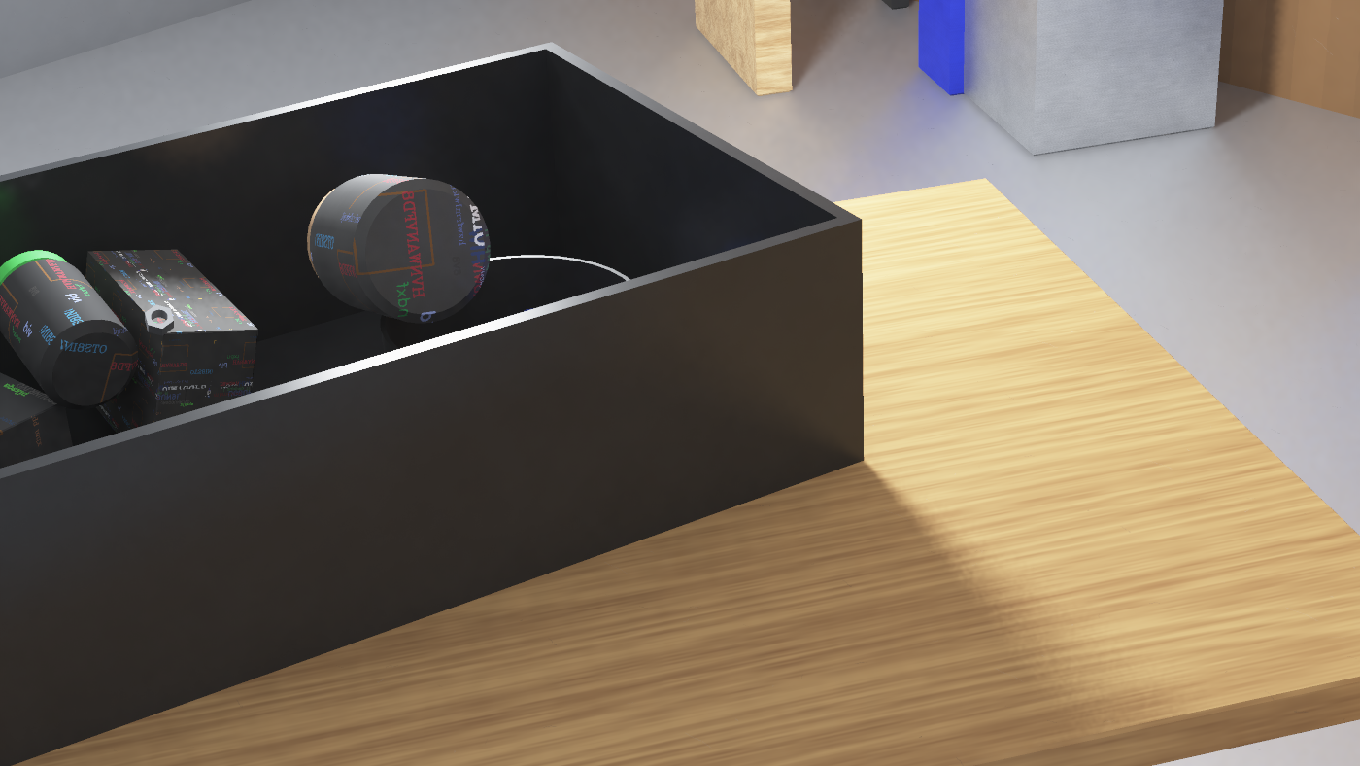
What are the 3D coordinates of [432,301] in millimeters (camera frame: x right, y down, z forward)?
(-150, -49, 1371)

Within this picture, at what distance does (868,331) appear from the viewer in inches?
63.63

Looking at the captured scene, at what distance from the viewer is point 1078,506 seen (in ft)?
4.579

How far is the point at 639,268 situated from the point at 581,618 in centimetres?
39.4

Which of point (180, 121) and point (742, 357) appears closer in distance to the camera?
point (742, 357)

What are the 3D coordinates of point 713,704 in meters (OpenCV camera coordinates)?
(0.018, 0.175, 1.234)

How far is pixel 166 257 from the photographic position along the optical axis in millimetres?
1543

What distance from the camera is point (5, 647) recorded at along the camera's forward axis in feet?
3.885

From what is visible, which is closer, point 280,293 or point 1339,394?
point 280,293

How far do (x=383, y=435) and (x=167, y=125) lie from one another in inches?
104.64

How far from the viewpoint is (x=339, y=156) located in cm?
161.6

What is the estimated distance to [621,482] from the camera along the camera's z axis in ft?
4.458

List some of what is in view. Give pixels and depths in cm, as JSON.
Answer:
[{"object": "jar", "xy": [64, 330], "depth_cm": 138.2}]

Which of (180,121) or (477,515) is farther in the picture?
(180,121)

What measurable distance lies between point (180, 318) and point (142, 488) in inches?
10.67

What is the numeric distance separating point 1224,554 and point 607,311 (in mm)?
394

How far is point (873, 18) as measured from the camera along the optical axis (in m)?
4.090

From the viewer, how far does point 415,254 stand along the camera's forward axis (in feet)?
4.472
